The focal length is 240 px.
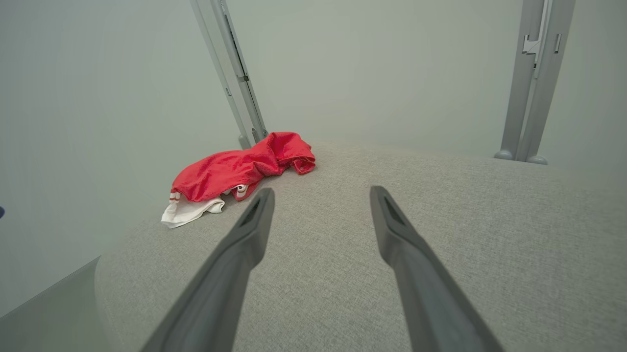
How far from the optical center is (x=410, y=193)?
317mm

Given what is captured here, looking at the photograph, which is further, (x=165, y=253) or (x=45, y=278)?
(x=45, y=278)

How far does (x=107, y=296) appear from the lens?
31.9 centimetres

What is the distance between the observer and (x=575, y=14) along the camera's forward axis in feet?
1.337

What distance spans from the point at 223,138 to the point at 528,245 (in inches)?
43.45

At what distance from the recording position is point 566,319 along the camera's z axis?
16.1 centimetres

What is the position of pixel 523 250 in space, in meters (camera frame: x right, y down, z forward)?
(0.191, 0.069, 0.214)

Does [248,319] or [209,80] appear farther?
[209,80]

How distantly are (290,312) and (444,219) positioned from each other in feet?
0.619

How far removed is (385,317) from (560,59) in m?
0.608

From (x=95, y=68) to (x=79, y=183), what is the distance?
39.6 centimetres

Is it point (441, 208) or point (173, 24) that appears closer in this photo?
point (441, 208)

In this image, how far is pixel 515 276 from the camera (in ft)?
0.640

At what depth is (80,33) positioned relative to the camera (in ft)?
2.362

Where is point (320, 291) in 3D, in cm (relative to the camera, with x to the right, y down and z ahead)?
(0.6, 11.1, 23.0)

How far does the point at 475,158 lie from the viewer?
381 millimetres

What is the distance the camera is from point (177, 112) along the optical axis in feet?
3.167

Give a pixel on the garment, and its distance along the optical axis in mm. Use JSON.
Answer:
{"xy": [240, 168], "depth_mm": 419}
